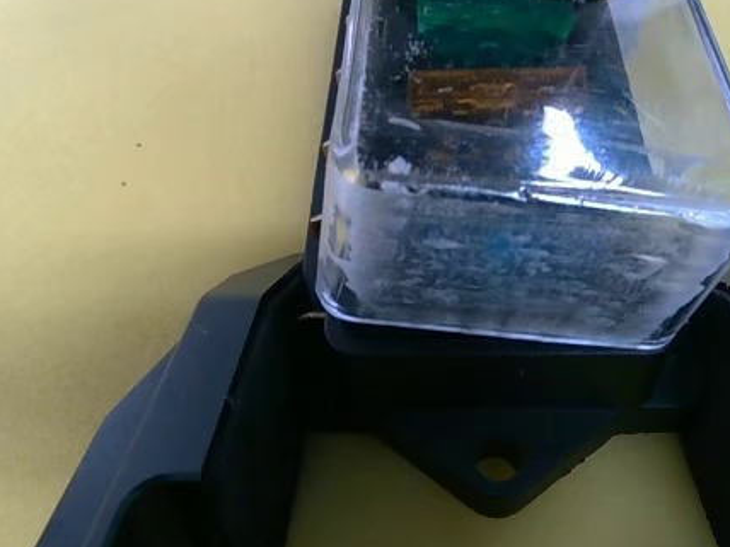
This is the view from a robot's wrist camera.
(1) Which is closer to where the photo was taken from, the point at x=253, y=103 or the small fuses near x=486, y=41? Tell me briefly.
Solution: Should be the small fuses near x=486, y=41.
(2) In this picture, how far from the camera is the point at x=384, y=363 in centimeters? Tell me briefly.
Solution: About 7.3cm from the camera.
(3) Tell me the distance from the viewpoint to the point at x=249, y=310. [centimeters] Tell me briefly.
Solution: Around 7.4cm.
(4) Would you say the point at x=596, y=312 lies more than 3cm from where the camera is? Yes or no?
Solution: yes
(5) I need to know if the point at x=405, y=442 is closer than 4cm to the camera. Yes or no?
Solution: no
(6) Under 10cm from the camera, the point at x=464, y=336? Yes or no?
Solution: yes
